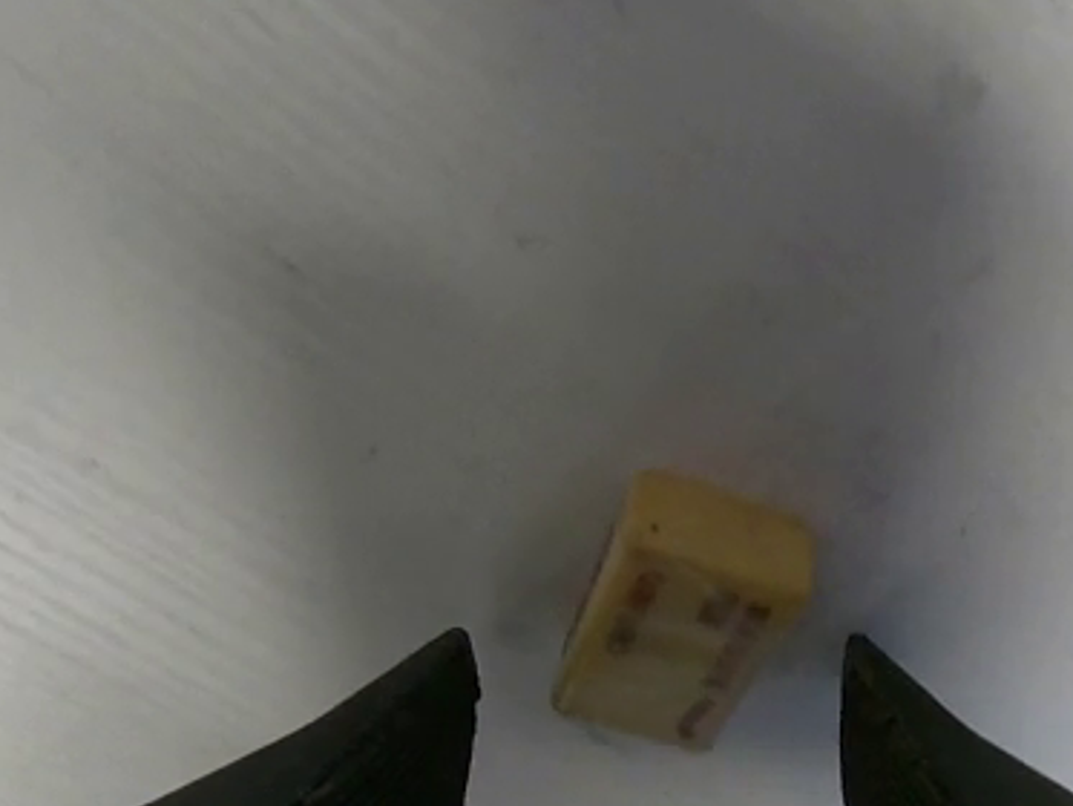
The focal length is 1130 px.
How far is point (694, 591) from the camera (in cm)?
12.7
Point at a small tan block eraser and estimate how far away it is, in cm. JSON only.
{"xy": [683, 605], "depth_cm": 12.8}
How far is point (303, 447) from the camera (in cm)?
13.2
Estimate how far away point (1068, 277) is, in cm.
11.0
